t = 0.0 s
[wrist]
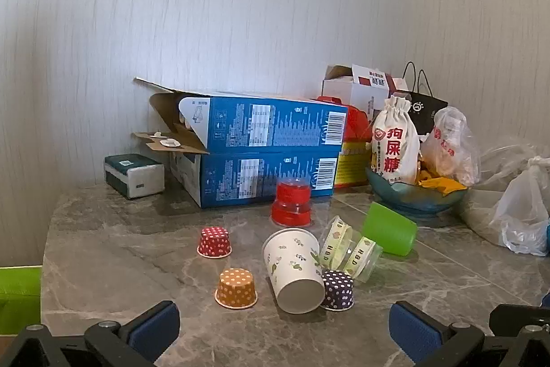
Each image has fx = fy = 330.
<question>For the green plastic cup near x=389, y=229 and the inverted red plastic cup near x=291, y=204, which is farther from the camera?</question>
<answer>inverted red plastic cup</answer>
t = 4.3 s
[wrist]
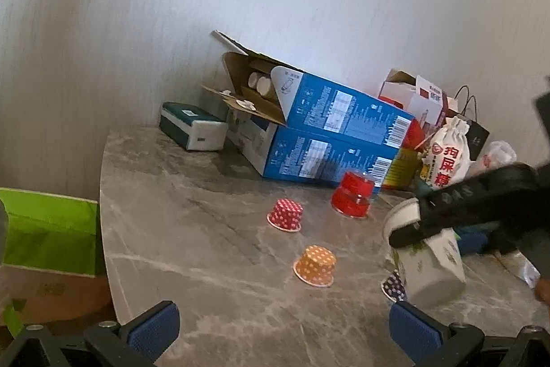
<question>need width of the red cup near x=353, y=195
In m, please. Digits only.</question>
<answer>0.063</answer>
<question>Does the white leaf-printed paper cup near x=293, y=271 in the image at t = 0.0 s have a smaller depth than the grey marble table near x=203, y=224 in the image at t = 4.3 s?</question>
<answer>Yes</answer>
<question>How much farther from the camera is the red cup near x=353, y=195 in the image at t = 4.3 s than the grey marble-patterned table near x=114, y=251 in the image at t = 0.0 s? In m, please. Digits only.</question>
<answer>0.132</answer>
